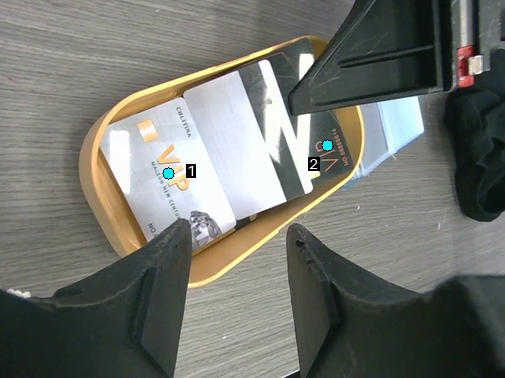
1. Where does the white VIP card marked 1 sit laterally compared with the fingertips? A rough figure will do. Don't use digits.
Left forty millimetres.
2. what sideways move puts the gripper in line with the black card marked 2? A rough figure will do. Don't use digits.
Right fifty-seven millimetres.
